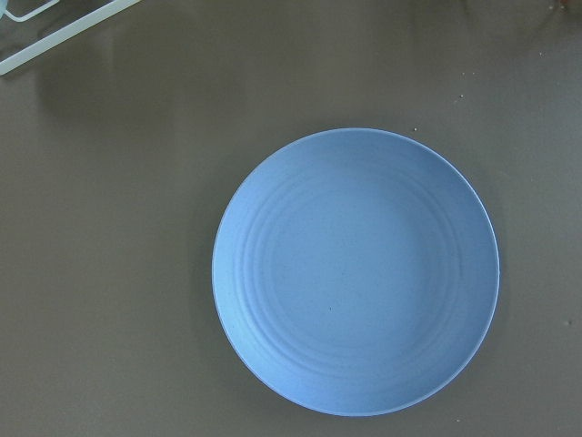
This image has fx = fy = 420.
the periwinkle plate at pixel (x=354, y=274) depth from viewpoint: 35.7 centimeters
pixel (x=190, y=285) distance from viewpoint: 36.3 centimeters
lens-to-pixel (x=215, y=296) distance: 34.0 centimeters
